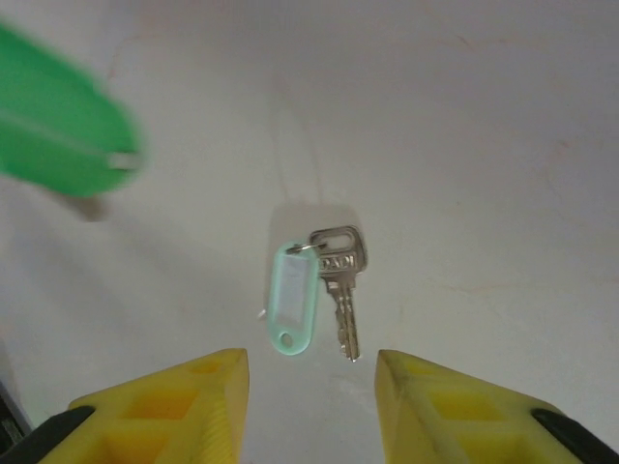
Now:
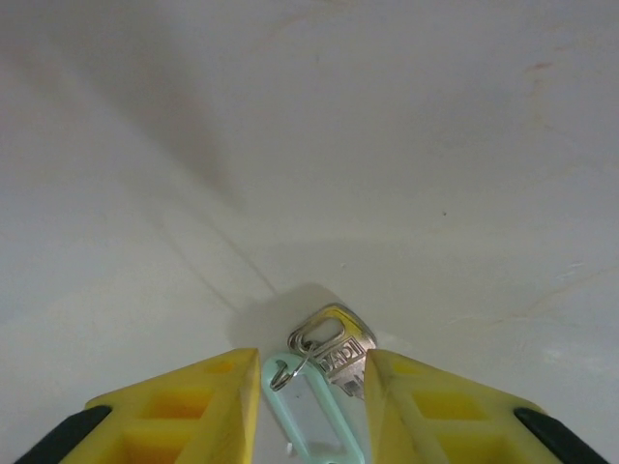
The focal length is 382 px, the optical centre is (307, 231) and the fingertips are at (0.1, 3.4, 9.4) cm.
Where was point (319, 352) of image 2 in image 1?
[326, 252]
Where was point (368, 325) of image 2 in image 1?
[367, 256]
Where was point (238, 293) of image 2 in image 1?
[296, 188]
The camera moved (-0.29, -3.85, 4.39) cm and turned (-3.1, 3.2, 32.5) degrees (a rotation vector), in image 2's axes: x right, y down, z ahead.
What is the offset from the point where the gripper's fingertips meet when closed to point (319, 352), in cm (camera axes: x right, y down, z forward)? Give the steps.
Same point in image 1: (326, 252)
Lens distortion: small
With the camera's turn undone = (326, 252) rotated by (3.1, -3.2, -32.5) degrees = (308, 225)
Disparity in y = 225 - 352 = -127 px
Pixels from centre = 225 - 231 = -6 px
Depth = (focal length * move down - pixels from centre * move ahead) / disparity = (382 * (-3.85) - (-6) * 4.39) / (-127) = (-1470.7 - (-26.34)) / (-127) = -1444.36 / (-127) = 11.4 cm
Right of the camera = (x - centre x) * depth / focal length = (319 - 307) * 11.4 / 382 = 0.4 cm
Down from the camera = (y - centre y) * depth / focal length = (352 - 231) * 11.4 / 382 = 3.6 cm
From the fingertips = (right, down, depth) - fingertips = (0.4, 3.6, 11.4) - (0.1, 3.4, 9.4) = (0.3, 0.2, 2.0) cm
Between the fingers? no
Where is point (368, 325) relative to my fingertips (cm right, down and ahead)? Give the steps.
Same point in image 1: (367, 256)
Lens distortion: small
With the camera's turn undone = (367, 256) rotated by (3.1, -3.2, -32.5) degrees = (345, 206)
Disparity in y = 206 - 325 = -119 px
Pixels from centre = 206 - 231 = -25 px
Depth = (focal length * move down - pixels from centre * move ahead) / disparity = (382 * (-3.85) - (-25) * 4.39) / (-119) = (-1470.7 - (-109.75)) / (-119) = -1360.95 / (-119) = 11.4 cm
Right of the camera = (x - centre x) * depth / focal length = (368 - 307) * 11.4 / 382 = 1.8 cm
Down from the camera = (y - centre y) * depth / focal length = (325 - 231) * 11.4 / 382 = 2.8 cm
From the fingertips = (right, down, depth) - fingertips = (1.8, 2.8, 11.4) - (0.1, 3.4, 9.4) = (1.7, -0.6, 2.0) cm
Between the fingers? no
